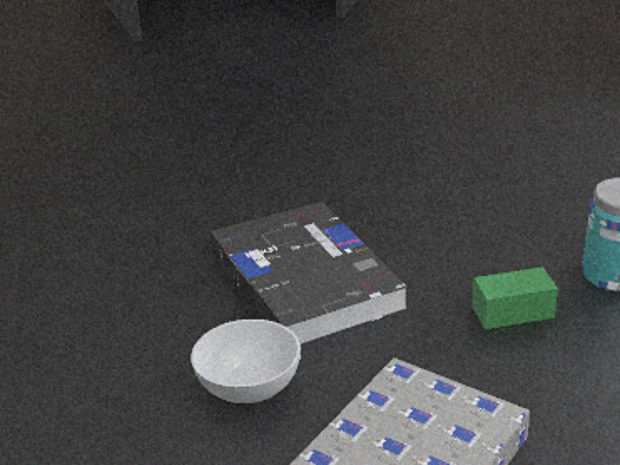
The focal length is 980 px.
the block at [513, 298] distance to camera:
44.3 in.
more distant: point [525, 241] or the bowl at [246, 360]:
Point [525, 241].
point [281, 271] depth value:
47.5 in.
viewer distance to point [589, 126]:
62.8 in.
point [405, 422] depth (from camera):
37.9 in.
